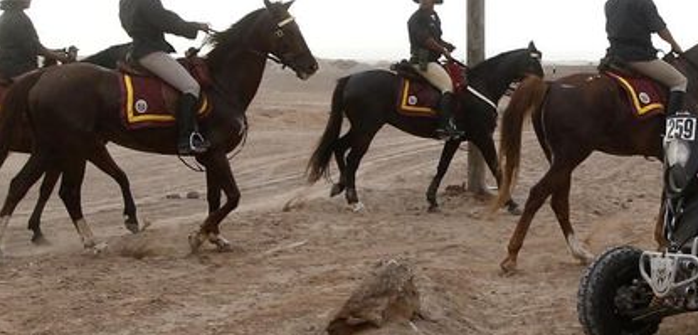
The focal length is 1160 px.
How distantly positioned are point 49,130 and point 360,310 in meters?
5.15

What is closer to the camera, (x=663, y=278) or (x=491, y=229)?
(x=663, y=278)

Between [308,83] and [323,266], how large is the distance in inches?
2529

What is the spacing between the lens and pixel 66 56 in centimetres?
1343

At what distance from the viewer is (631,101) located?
1088cm

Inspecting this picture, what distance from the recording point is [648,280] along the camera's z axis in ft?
21.9

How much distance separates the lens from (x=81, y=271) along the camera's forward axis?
1054 cm

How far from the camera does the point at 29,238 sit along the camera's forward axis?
1329 cm

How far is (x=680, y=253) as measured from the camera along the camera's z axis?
6636mm

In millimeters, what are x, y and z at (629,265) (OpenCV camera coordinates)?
(1761, 612, 7146)

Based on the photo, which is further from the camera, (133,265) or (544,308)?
(133,265)

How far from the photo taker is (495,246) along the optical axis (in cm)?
1170

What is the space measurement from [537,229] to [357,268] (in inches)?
128

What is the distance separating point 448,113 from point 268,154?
917 centimetres

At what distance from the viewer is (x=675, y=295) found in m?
6.69

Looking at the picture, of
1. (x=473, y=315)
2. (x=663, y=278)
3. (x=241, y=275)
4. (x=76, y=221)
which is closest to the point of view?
(x=663, y=278)

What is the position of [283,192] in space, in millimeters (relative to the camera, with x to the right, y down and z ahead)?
(-957, 370, 17019)

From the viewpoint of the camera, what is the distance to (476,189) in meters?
15.4

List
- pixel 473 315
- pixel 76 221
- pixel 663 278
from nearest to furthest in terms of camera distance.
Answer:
pixel 663 278 → pixel 473 315 → pixel 76 221

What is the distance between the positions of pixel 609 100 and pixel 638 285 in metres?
4.03

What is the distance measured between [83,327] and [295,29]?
4849mm

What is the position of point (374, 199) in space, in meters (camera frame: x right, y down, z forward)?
(0.34, 0.43, 15.37)

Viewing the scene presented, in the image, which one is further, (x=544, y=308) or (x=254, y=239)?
(x=254, y=239)
